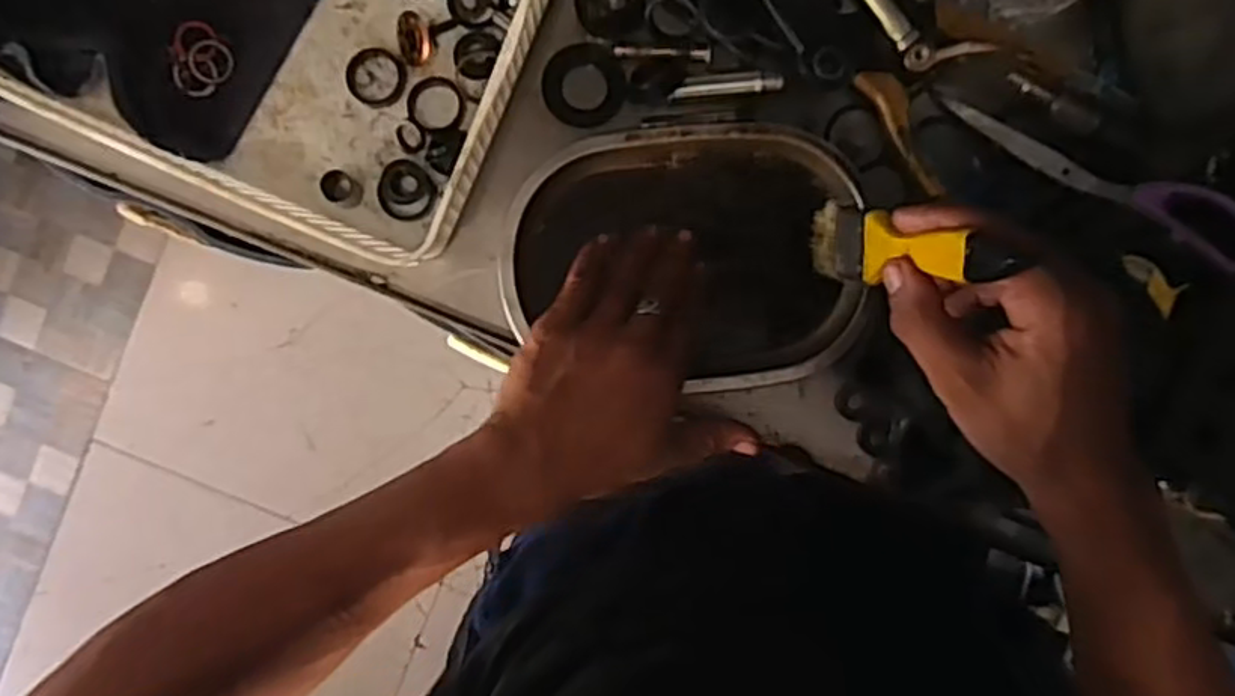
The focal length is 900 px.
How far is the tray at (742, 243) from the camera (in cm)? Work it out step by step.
Edge pixels: (498, 285), (865, 287)
True size ≈ 22.5 cm
Size in pixels = √((865 - 498)² + (287 - 285)²) = 367 px
Depth = focal length × true size / size in pixels = 900 × 22.5 / 367 = 55.2 cm
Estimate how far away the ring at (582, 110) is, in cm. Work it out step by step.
Edge pixels: (583, 42), (583, 128)
True size ≈ 5.3 cm
Size in pixels = 128 - 42 = 86 px
Depth = focal length × true size / size in pixels = 900 × 5.3 / 86 = 55.5 cm
